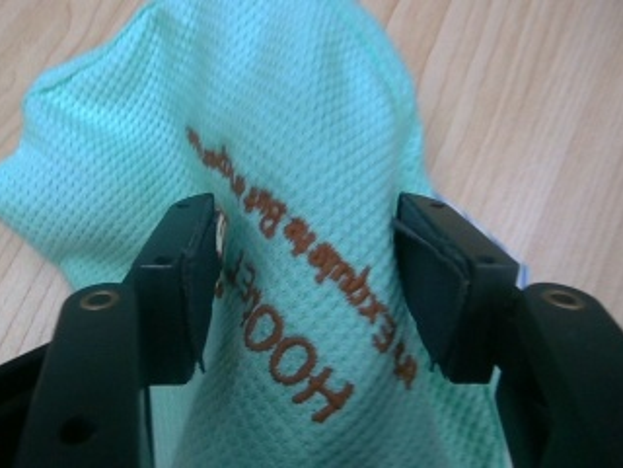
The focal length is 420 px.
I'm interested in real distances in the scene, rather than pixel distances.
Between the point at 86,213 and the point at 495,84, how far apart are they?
14.7cm

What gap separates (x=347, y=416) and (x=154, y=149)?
8.3 cm

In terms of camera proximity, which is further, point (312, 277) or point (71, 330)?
point (312, 277)

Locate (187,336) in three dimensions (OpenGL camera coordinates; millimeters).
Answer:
(-22, -18, -74)

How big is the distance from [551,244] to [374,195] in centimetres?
8.6

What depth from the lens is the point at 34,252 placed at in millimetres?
134

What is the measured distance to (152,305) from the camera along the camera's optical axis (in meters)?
0.071

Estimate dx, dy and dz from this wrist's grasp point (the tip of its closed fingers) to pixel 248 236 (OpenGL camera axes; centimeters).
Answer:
(-1.4, 0.6, 2.8)

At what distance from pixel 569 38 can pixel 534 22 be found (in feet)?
0.046

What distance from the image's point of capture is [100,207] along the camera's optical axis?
11.0 cm

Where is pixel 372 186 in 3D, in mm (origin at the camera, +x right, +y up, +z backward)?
(12, 10, -88)

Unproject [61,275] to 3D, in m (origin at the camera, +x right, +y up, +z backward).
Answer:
(-0.082, -0.014, -0.132)

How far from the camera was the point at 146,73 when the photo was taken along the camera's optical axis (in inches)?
4.38

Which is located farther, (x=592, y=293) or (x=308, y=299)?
(x=592, y=293)

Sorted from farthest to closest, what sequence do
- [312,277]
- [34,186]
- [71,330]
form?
[34,186] > [312,277] > [71,330]

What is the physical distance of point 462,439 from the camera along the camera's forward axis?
10.5cm

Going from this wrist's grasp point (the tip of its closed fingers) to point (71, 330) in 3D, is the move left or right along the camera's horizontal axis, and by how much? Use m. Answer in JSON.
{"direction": "left", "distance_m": 0.036}

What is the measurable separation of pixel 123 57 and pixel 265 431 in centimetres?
9.9

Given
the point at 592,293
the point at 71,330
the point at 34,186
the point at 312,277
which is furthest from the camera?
the point at 592,293

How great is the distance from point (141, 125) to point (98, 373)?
0.259 feet

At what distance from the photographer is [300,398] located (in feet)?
0.249

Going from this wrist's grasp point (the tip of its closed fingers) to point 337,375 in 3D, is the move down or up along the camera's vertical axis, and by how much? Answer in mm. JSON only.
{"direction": "down", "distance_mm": 19}

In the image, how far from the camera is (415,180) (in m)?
0.122

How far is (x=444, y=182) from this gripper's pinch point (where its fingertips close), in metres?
0.061

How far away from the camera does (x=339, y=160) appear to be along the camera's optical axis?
8.6 centimetres

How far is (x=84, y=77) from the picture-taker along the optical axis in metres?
0.110

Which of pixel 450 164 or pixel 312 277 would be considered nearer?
pixel 312 277
